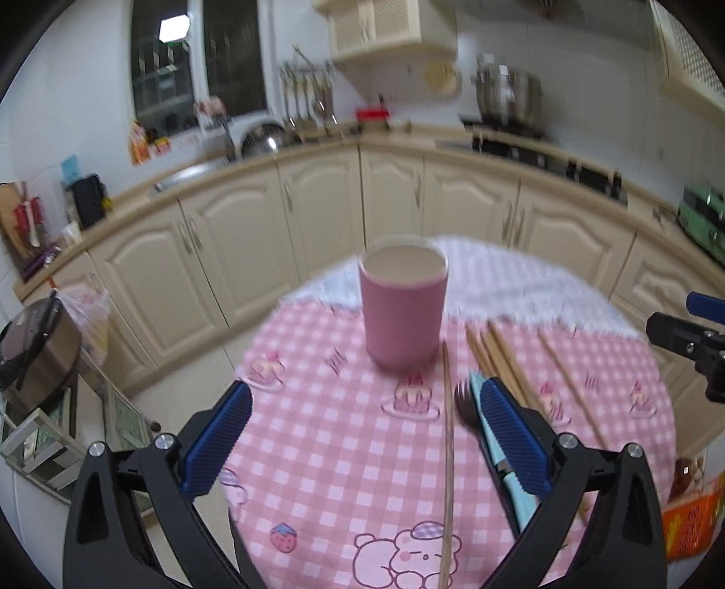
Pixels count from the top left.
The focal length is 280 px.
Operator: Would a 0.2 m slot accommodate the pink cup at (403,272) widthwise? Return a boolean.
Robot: true
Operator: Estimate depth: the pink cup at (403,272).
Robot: Looks like 273 mm.
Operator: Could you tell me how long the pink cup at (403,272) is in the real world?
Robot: It comes to about 133 mm.
